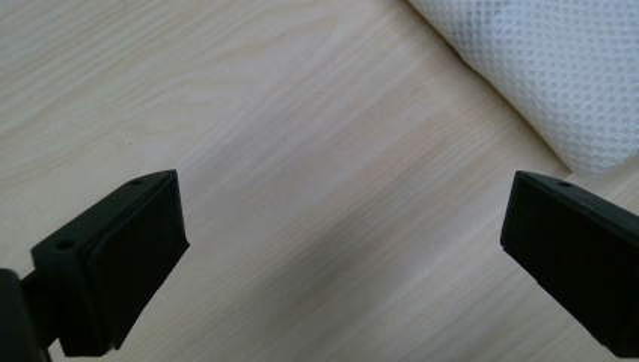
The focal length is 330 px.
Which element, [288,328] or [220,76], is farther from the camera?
[220,76]

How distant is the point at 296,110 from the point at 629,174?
0.17m

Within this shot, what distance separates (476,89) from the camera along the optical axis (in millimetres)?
169

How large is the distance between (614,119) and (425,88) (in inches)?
3.43

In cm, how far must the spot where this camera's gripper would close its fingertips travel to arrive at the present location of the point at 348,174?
5.1

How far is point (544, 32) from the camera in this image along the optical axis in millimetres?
160

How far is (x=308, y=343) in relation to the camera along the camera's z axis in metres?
0.15

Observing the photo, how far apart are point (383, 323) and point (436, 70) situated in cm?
12.9

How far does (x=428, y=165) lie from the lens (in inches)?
6.36

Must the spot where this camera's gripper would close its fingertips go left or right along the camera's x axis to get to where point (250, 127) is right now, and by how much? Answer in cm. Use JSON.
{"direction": "left", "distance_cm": 4.5}

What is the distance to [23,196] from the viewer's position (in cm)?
16.1

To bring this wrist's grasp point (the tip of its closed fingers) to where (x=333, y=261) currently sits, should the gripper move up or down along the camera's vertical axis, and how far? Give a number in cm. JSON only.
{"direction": "down", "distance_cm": 3.6}

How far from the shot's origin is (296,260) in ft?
0.51

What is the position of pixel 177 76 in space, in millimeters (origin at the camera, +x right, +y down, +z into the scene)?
(-76, -56, 173)

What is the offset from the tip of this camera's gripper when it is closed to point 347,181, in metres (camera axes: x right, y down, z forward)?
(0.004, -0.002, 0.049)

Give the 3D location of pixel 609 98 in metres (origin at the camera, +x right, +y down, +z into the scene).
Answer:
(0.138, -0.039, 0.154)

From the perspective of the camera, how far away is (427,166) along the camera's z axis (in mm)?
161

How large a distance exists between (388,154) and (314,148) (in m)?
0.04

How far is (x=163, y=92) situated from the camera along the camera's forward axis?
171 mm

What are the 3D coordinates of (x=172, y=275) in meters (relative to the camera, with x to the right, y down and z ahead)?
(-0.069, 0.044, 0.153)

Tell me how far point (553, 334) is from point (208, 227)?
166mm

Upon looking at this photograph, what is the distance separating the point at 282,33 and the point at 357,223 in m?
0.11

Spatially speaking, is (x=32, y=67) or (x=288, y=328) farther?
(x=32, y=67)

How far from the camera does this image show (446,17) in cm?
16.6
